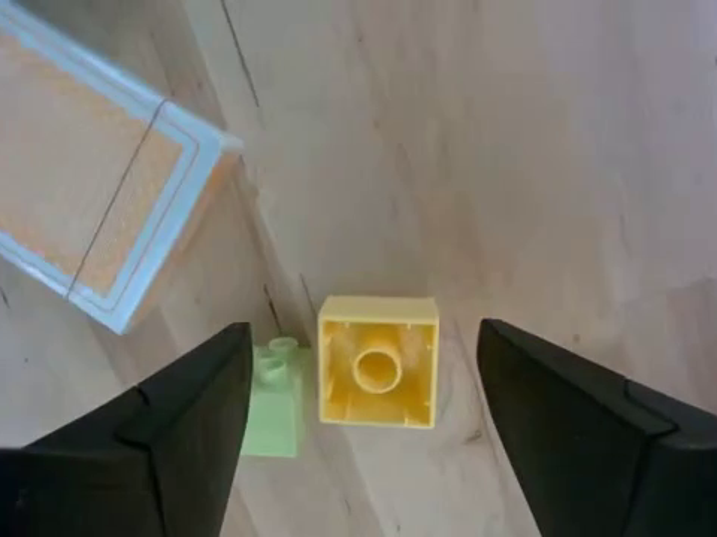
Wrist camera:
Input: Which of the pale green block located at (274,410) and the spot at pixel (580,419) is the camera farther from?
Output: The pale green block located at (274,410)
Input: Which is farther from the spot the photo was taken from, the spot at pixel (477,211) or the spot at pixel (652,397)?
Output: The spot at pixel (477,211)
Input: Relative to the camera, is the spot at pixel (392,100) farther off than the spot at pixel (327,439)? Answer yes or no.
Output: No
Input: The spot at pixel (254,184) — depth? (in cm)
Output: Approximately 14.5 centimeters
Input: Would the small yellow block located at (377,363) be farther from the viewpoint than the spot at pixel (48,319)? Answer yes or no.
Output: No
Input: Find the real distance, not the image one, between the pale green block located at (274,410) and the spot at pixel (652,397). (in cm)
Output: Approximately 8.9 centimeters
